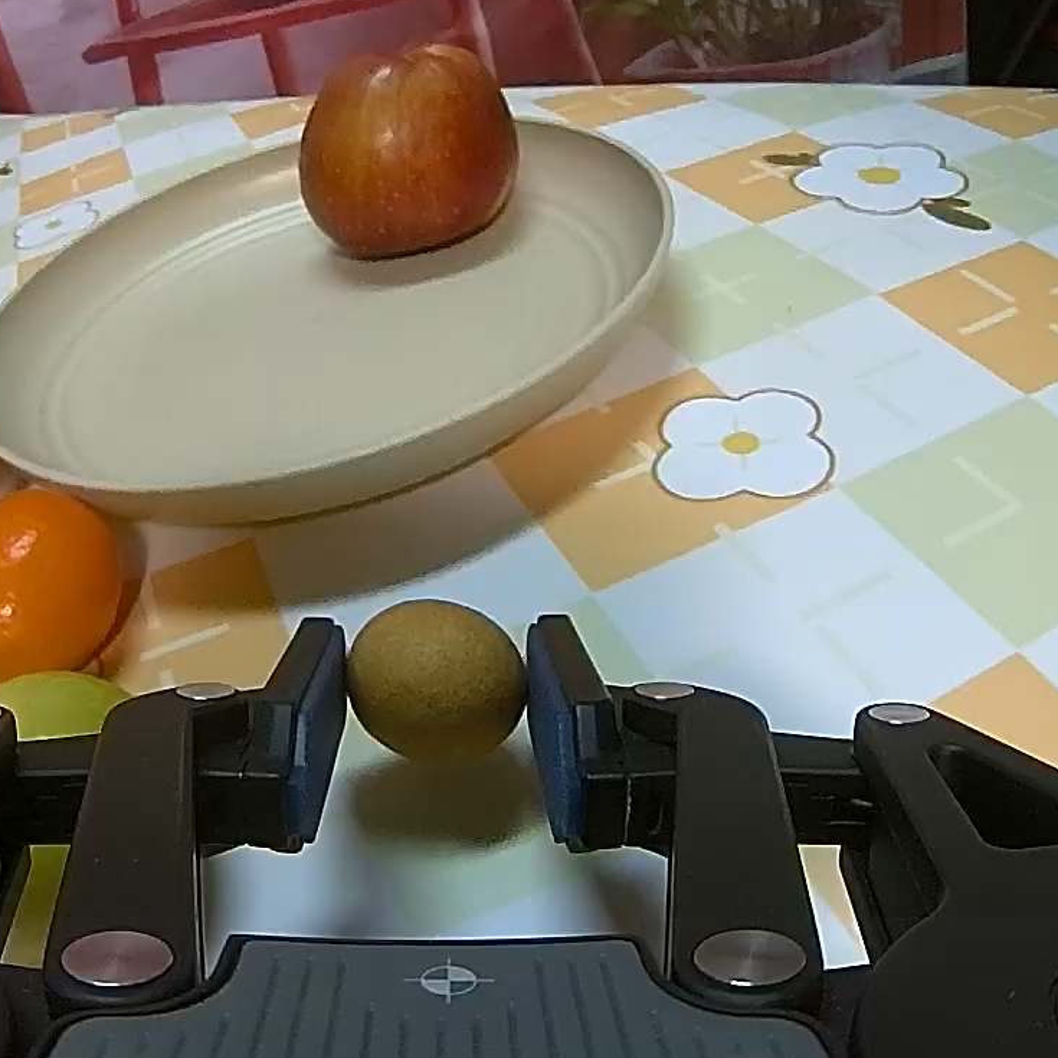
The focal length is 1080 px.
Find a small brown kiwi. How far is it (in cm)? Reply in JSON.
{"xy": [432, 668], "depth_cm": 13.1}
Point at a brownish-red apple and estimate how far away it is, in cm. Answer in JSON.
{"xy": [409, 141], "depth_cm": 29.8}
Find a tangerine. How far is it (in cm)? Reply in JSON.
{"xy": [33, 583], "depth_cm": 19.7}
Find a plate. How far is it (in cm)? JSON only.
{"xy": [200, 363], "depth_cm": 30.0}
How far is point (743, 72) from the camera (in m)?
1.088
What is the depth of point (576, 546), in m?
0.214
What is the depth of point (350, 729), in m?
0.181
